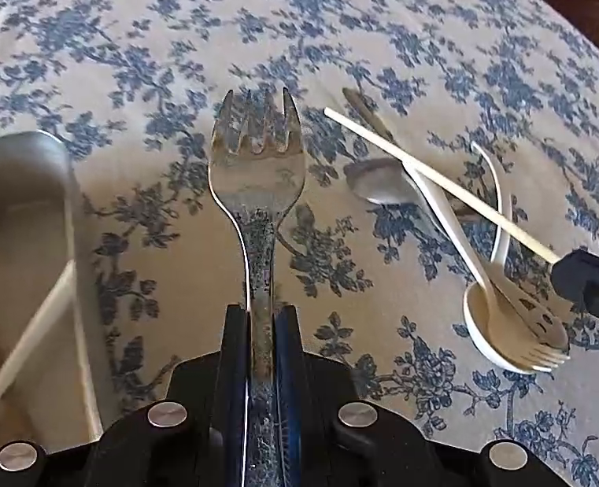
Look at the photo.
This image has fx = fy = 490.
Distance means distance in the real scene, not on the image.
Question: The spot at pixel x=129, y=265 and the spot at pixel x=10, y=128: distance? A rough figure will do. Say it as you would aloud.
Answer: Fifteen centimetres

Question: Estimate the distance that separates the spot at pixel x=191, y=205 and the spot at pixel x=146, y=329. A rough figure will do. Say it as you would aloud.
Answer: Eight centimetres

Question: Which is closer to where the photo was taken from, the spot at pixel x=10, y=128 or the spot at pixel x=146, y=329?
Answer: The spot at pixel x=146, y=329

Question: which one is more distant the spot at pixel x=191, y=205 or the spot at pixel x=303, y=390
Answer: The spot at pixel x=191, y=205

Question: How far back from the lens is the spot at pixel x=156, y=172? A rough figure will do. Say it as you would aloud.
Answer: Twenty-eight centimetres

